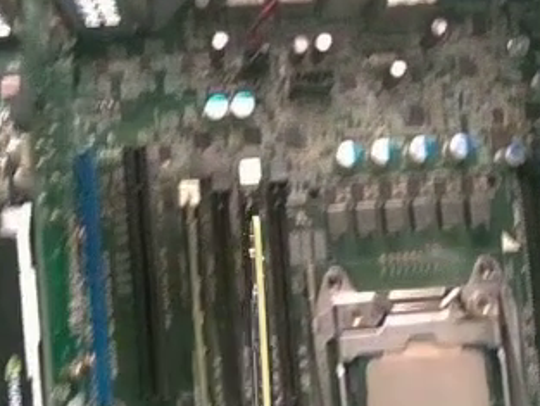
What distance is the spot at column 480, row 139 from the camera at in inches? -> Approximately 10.2 inches.
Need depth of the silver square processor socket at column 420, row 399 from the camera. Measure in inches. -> Approximately 9.5 inches.
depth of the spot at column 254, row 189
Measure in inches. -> Approximately 9.5 inches.
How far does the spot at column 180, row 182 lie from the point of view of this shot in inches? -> Approximately 9.8 inches.
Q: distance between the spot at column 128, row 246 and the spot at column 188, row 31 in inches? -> Approximately 3.2 inches.
